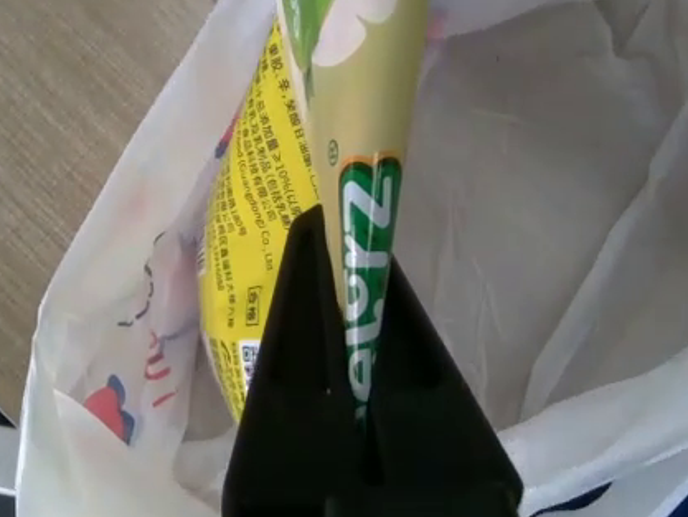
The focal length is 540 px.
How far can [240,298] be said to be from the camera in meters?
0.151

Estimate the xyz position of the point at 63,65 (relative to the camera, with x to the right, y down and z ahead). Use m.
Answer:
(-0.119, -0.082, 0.218)

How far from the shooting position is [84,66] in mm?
218

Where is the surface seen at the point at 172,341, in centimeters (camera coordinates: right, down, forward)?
(-7.8, 3.7, 23.9)

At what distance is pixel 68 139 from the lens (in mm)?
218

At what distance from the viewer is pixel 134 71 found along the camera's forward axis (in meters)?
0.219

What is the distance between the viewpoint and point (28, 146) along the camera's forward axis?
0.217m

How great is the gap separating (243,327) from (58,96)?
0.479 ft

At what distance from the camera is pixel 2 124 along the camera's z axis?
21.6 cm

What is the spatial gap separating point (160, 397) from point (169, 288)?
0.050 metres

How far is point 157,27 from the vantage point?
0.220 meters

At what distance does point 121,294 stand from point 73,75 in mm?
96

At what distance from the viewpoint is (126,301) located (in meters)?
0.215

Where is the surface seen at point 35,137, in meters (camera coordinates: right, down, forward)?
(-0.131, -0.051, 0.217)

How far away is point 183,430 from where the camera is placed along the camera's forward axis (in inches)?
9.80
